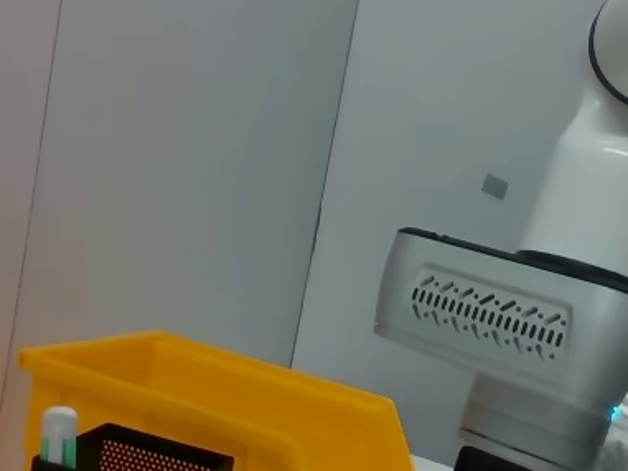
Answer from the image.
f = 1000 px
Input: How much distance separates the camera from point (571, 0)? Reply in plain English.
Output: 42.2 inches.
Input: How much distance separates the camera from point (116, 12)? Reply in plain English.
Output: 26.6 inches.
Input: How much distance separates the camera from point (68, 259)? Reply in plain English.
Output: 26.6 inches.
